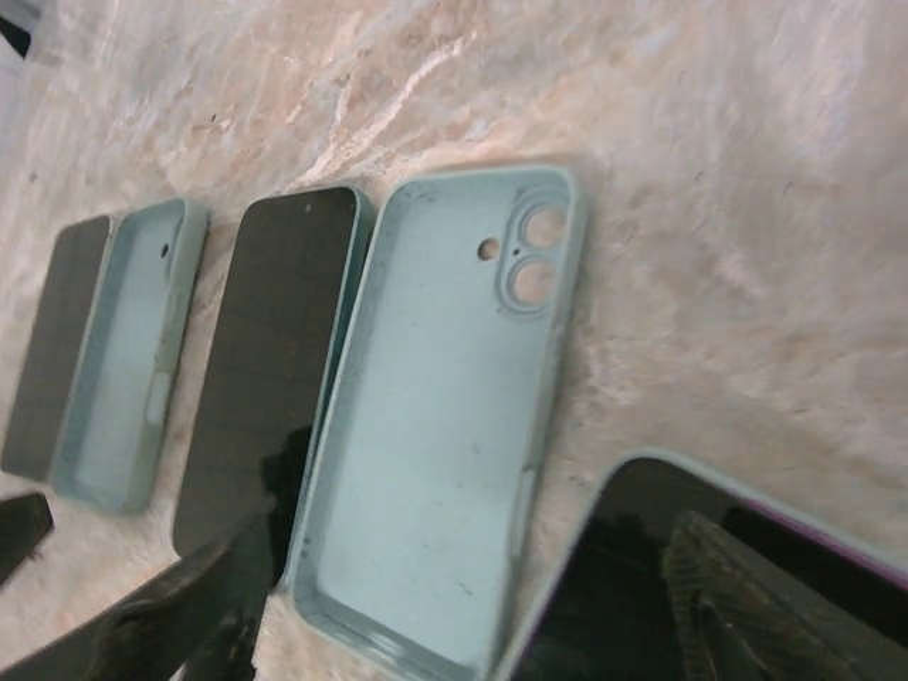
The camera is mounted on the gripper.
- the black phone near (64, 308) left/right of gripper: left
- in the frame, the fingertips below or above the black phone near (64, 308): below
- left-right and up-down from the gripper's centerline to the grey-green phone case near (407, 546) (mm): left: 18, then down: 56
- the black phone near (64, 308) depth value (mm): 309
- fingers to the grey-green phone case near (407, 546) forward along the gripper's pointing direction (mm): 52
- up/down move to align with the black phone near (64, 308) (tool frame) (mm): down: 46
